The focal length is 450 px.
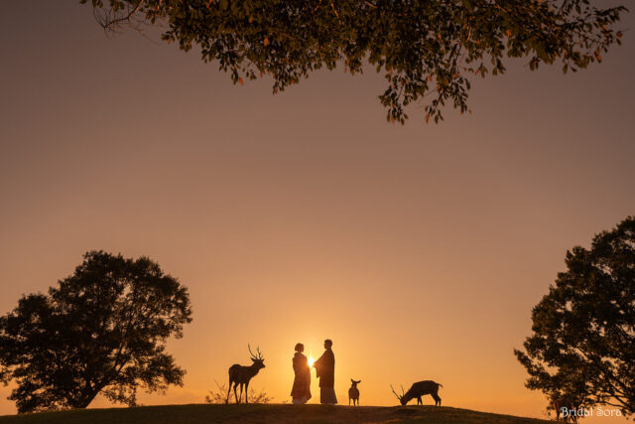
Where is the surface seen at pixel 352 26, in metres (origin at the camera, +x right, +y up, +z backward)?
(1.06, 5.57, -13.48)

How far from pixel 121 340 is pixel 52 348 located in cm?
465

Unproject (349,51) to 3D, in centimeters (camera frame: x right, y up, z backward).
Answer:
(107, 531, -1484)

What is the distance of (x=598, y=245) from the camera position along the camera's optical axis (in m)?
28.8

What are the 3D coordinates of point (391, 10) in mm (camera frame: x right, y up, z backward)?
(2119, 5775, -12883)

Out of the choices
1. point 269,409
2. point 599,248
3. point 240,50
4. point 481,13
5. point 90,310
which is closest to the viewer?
point 481,13

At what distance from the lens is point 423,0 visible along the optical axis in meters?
12.6

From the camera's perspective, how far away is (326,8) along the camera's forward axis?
1341 cm

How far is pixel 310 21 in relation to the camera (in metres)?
14.1

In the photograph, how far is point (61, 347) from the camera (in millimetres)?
32344

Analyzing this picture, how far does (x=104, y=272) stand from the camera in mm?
35156

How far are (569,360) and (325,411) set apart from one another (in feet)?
54.6

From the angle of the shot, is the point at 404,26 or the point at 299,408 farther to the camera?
the point at 299,408

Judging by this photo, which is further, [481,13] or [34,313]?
[34,313]

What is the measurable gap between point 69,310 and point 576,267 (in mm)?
35767

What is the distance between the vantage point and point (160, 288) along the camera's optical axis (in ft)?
120

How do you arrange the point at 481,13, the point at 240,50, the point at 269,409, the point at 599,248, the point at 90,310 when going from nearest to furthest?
the point at 481,13, the point at 240,50, the point at 269,409, the point at 599,248, the point at 90,310

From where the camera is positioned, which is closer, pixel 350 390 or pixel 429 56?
pixel 429 56

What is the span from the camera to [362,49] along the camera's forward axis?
528 inches

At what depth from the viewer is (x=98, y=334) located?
110 ft

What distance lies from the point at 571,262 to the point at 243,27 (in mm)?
26609

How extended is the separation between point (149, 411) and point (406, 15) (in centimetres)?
2242

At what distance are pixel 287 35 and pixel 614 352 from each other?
2606 cm
